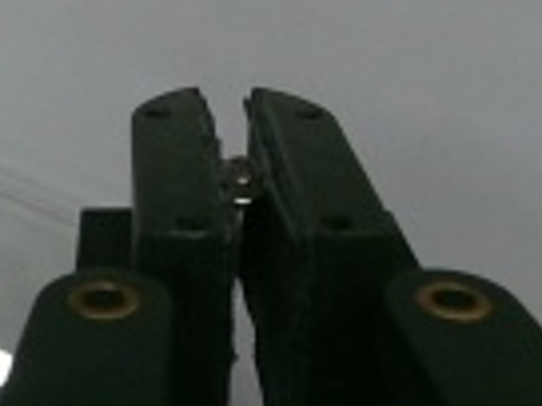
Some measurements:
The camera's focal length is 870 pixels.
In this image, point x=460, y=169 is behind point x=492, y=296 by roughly 9.6cm.
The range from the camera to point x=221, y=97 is 17.1cm.
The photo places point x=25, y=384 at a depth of 6.1cm.
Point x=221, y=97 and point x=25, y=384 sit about 11.5cm from each other.
